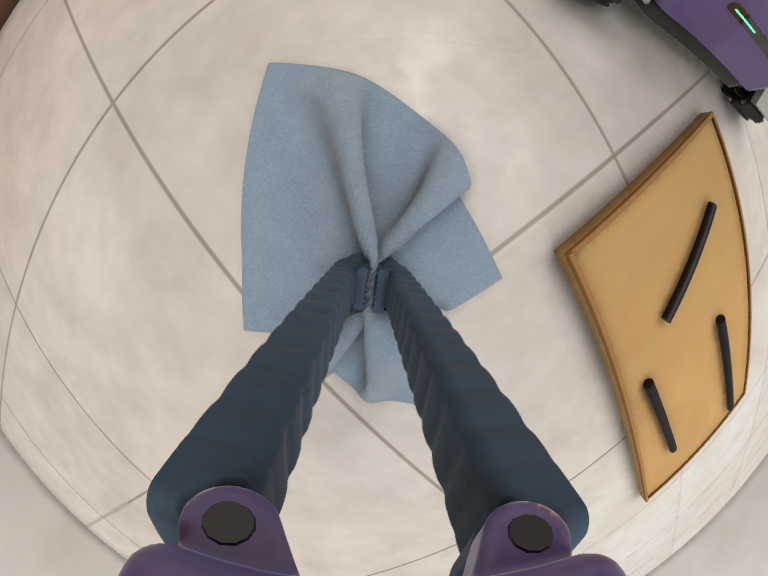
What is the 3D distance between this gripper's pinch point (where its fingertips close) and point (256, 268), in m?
0.12

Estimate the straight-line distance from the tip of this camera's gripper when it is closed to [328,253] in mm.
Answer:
53

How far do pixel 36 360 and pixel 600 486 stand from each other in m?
1.15

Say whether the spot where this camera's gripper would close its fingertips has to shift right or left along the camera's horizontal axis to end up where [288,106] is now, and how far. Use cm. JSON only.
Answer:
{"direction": "left", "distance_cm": 8.4}

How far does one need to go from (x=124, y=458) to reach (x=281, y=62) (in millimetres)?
685

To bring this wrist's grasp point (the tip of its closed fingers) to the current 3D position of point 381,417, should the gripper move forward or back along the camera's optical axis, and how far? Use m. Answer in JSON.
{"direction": "forward", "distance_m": 0.068}

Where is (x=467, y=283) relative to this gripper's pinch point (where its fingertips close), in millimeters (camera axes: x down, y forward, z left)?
(2, 27, -101)

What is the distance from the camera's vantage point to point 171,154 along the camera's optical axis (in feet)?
0.92

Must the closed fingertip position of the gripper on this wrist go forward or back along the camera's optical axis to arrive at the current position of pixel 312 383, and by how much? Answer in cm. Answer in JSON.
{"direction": "back", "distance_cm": 19.2}

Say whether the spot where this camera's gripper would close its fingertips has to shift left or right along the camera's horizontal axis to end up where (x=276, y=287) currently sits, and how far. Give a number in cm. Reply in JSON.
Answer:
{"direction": "left", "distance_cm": 10.1}

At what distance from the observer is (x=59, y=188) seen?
10.75 inches

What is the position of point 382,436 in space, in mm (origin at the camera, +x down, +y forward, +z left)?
(191, 379, 2)

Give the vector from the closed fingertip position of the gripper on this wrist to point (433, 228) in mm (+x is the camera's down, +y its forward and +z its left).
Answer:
(-53, 11, -62)

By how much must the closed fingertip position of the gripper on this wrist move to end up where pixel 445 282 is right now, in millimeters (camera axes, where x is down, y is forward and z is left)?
(1, 26, -77)

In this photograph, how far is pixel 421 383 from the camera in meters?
0.13

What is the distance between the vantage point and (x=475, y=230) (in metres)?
0.32

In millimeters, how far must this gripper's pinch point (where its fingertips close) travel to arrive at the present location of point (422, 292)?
91

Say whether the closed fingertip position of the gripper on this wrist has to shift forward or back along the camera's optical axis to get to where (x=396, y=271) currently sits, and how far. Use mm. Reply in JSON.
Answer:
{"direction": "back", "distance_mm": 23}

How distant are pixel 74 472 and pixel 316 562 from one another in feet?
2.10

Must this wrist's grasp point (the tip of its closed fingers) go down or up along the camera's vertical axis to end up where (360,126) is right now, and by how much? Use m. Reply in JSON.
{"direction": "up", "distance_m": 0.140}
